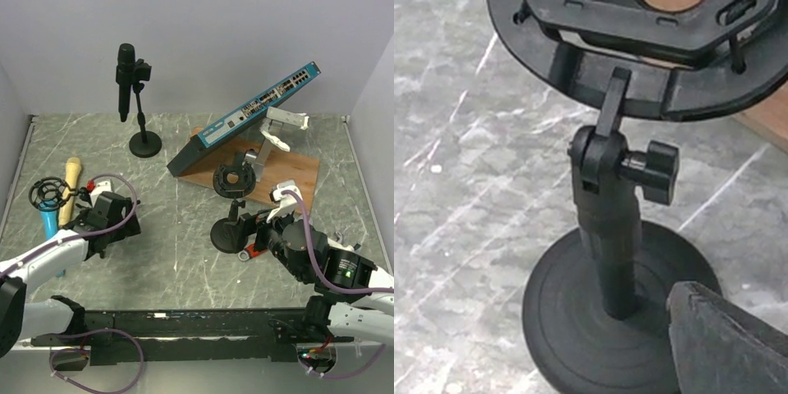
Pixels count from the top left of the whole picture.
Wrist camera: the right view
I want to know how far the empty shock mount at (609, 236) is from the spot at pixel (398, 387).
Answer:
Around 19.0 cm.
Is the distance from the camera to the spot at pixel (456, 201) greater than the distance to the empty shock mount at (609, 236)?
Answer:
yes
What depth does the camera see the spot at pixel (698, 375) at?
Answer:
Estimated at 13.0 cm.
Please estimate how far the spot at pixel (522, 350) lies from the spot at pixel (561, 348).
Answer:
My estimate is 2.8 cm.
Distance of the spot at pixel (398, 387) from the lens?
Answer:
38.2 cm.
